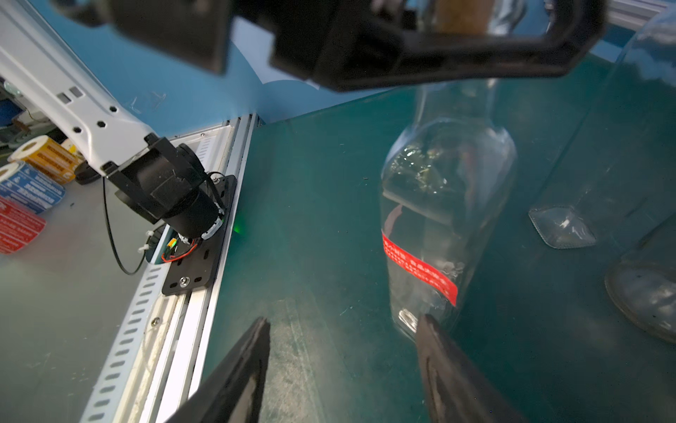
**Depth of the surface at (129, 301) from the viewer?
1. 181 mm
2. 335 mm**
2

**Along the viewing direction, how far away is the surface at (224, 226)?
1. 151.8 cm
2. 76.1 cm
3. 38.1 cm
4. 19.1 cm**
3

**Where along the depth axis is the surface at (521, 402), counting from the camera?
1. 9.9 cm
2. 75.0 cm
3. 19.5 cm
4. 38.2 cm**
3

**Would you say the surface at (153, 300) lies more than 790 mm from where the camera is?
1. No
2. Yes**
1

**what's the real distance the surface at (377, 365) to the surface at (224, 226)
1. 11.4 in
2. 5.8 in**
1

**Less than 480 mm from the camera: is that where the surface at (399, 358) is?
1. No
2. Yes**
2

